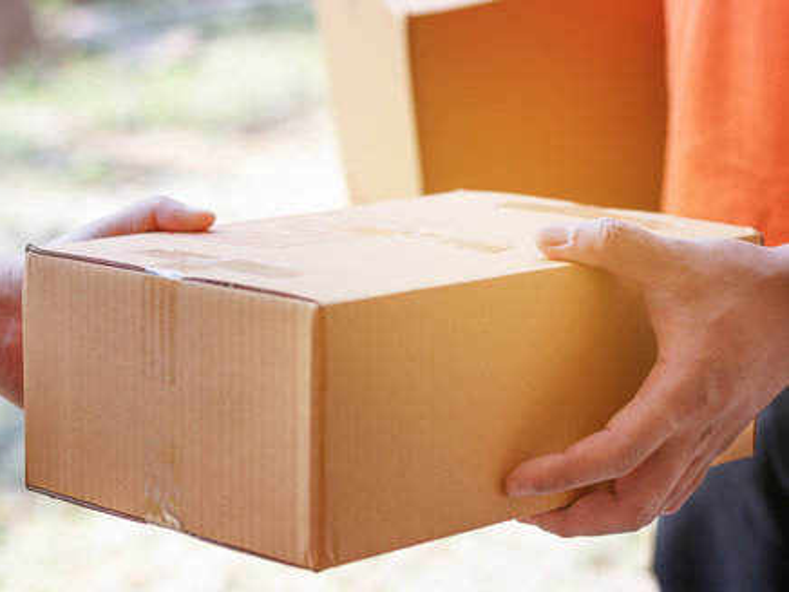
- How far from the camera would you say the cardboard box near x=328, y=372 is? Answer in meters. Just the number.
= 0.76
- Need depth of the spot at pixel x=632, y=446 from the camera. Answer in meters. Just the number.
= 0.84
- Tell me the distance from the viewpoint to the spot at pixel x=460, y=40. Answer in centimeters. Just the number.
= 111
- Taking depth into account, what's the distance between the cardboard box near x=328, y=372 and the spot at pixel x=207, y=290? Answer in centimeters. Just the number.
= 6
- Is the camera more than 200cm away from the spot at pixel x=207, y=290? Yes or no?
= no
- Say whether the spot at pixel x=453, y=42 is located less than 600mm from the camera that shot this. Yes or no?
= no
